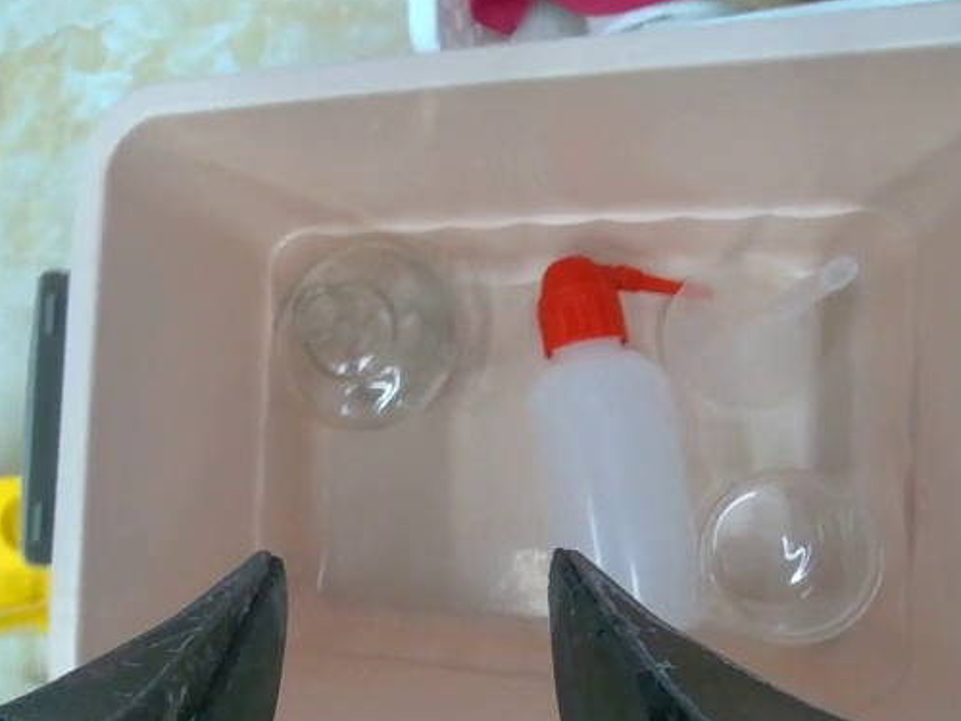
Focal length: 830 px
[INFO] remaining gripper advance to the red nozzle: 173 mm
[INFO] the red nozzle lateral displacement relative to the gripper: Right by 59 mm
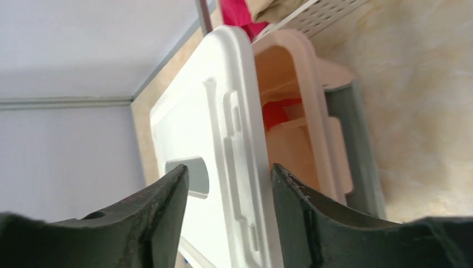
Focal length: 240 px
[INFO] the white lid seen at (221, 206) lateral displacement relative to the gripper: Left by 7 mm
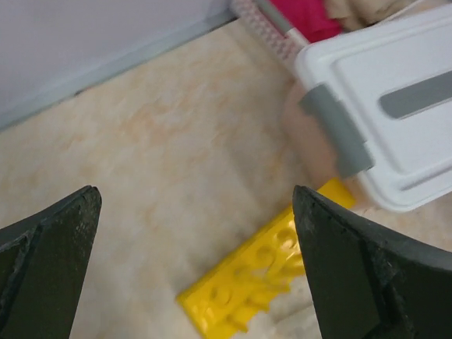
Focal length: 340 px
[INFO] the white lid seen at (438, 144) lateral displacement relative to the gripper: Right by 265 mm
